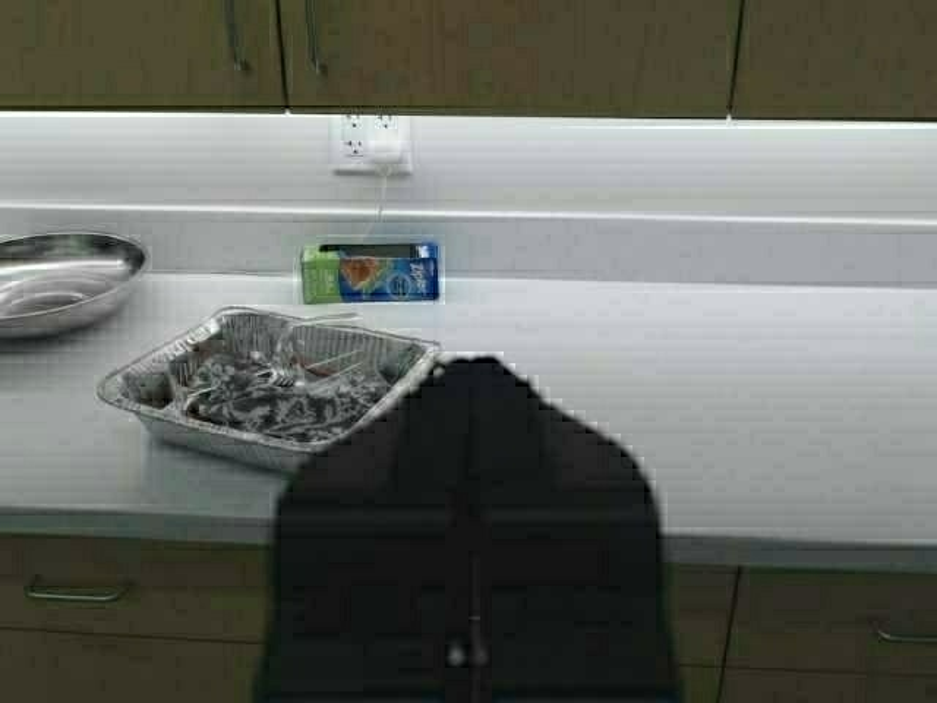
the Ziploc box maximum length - 17 centimetres.
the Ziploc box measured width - 7 centimetres.
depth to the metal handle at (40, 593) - 87 centimetres.
